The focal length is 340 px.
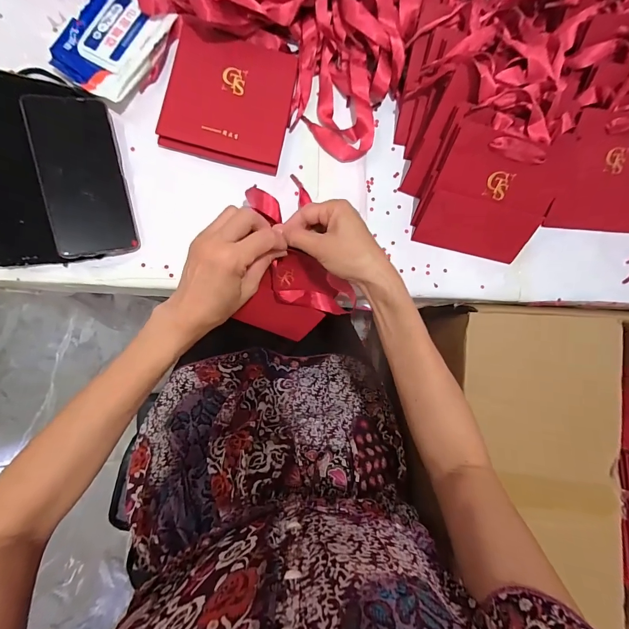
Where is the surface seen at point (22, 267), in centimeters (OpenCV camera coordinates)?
(-32.2, -5.2, 37.8)

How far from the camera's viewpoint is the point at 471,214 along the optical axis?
1.381 ft

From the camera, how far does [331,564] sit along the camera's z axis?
25.4 cm

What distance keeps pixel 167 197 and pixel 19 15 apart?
0.261 m

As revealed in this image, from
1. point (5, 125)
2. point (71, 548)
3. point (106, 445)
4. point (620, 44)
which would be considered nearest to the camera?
point (106, 445)

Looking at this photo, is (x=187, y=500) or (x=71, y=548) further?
(x=71, y=548)

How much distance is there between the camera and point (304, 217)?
13.86 inches

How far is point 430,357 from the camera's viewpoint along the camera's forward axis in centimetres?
34.2

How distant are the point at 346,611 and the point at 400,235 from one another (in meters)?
0.378

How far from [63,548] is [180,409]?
1.071 m

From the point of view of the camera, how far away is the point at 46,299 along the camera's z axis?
3.630ft

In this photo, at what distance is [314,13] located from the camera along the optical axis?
0.403m

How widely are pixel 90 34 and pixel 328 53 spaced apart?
0.881 feet

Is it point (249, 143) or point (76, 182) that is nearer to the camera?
point (76, 182)

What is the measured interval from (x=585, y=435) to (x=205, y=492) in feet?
1.633

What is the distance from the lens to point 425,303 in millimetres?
511

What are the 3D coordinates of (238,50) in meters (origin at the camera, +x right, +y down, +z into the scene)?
(-0.091, -0.314, 0.408)

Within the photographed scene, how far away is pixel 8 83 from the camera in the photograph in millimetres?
341

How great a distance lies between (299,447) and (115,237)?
1.075 ft

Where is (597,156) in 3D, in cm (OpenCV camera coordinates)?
(35.7, -20.0, 43.2)

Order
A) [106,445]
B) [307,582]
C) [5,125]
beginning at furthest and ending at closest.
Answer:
[5,125]
[106,445]
[307,582]

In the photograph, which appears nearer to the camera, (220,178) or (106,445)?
(106,445)

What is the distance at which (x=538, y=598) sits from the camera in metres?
0.226
